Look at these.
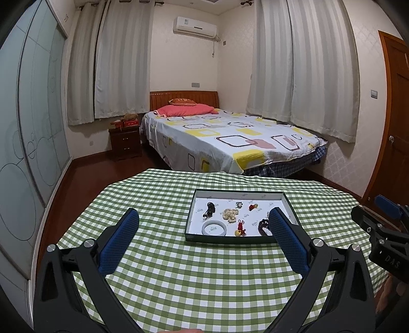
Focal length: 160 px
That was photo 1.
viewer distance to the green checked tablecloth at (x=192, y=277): 11 inches
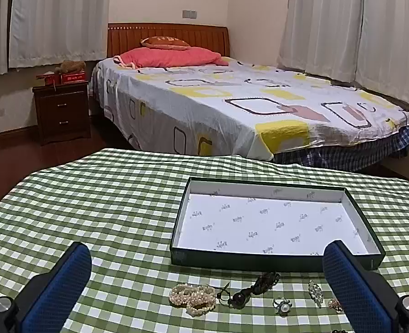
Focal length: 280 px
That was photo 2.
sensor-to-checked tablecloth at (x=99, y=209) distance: 20 inches
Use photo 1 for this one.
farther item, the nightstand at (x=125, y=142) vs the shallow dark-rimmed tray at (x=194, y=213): The nightstand
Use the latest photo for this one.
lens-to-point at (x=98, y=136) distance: 89 inches
